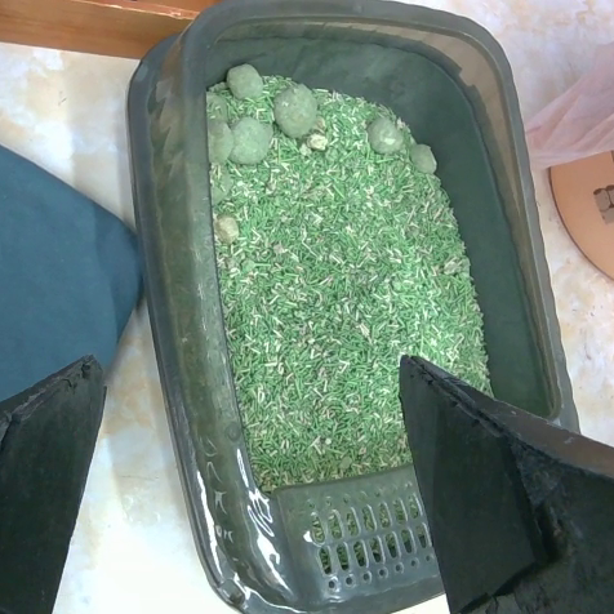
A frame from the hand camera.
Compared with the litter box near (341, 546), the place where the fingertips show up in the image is higher.
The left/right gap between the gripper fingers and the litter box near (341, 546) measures 47 mm to the right.
